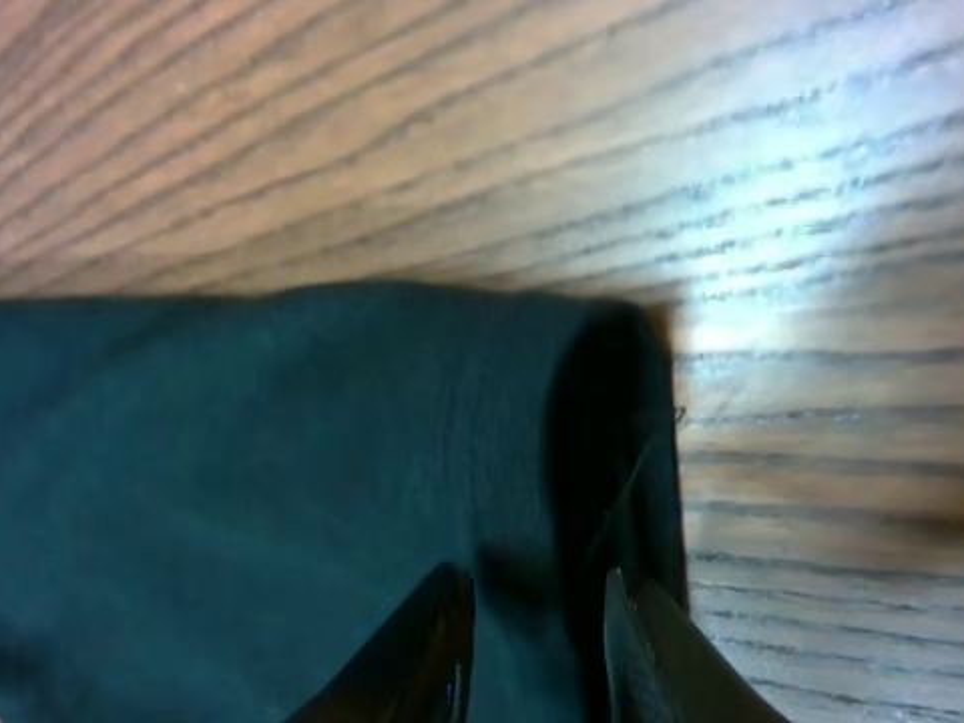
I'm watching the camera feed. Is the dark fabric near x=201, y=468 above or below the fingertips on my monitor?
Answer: above
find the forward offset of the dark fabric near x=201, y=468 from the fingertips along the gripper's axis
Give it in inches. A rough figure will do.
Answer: 3 in
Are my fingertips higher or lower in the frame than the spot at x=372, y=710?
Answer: higher
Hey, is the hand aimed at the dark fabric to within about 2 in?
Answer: no
